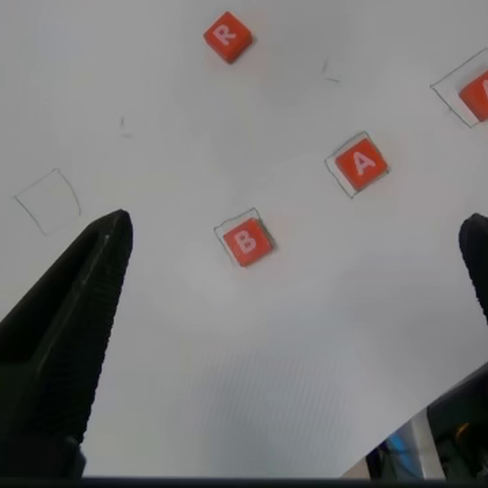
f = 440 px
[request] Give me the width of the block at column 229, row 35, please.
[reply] 3.2 cm
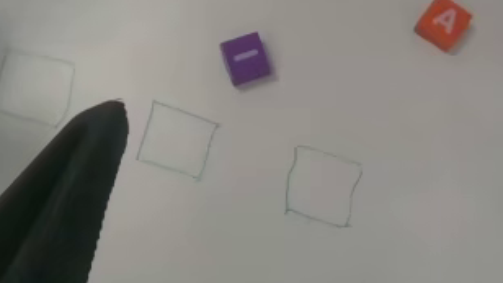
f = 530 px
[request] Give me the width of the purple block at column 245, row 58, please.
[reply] 2.8 cm
